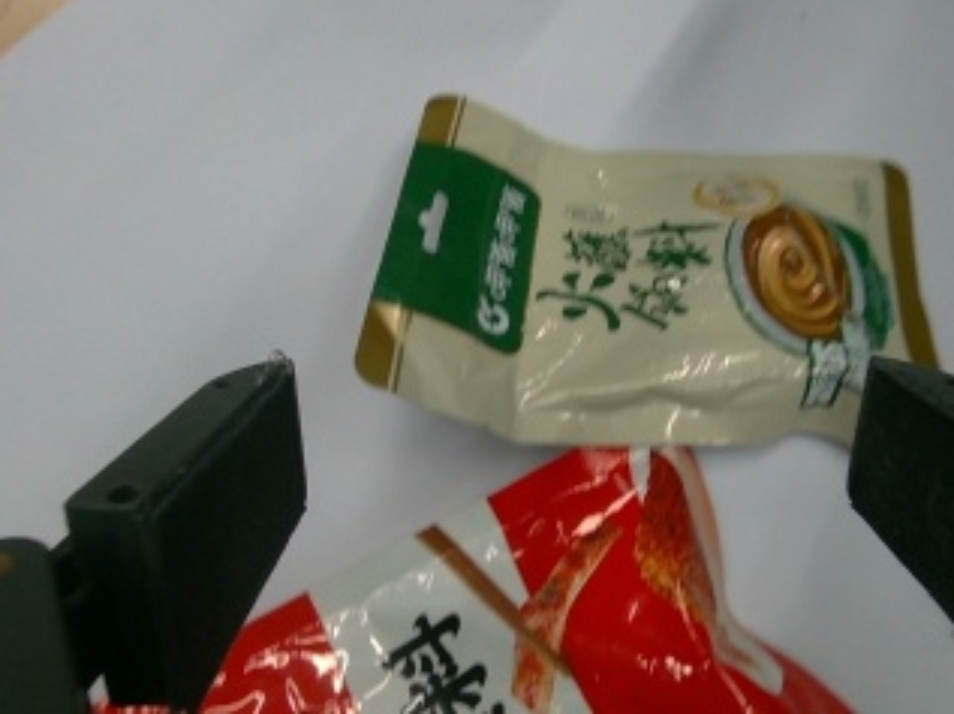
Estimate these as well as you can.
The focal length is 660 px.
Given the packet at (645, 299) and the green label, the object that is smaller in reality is the green label.
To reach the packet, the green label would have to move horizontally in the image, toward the right.
